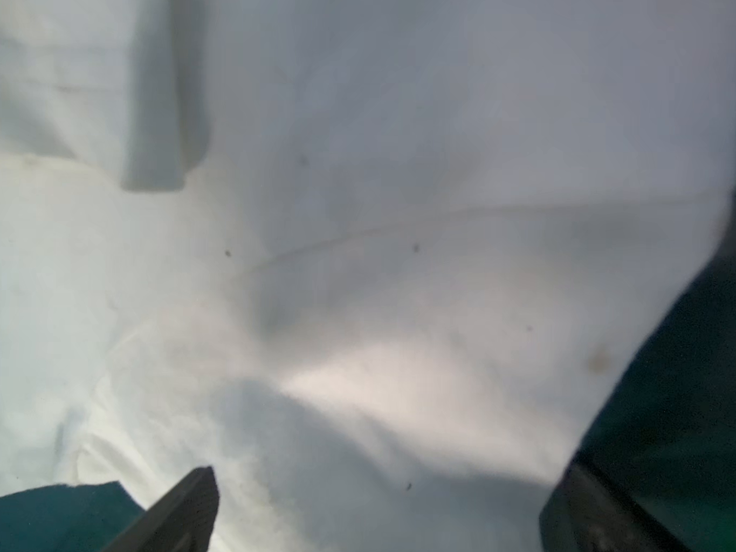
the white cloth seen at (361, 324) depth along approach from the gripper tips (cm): 1.0
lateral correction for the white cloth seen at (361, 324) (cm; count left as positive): 0.4
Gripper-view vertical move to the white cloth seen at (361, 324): up
